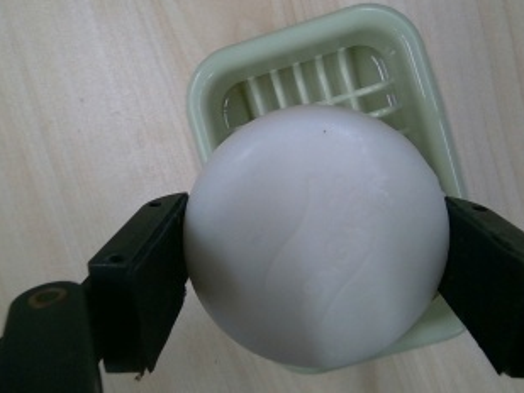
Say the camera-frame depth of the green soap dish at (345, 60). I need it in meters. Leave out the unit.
0.14
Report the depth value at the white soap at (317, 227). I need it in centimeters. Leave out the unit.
8
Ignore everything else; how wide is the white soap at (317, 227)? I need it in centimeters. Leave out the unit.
6
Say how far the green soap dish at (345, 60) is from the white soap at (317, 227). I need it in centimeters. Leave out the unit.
8
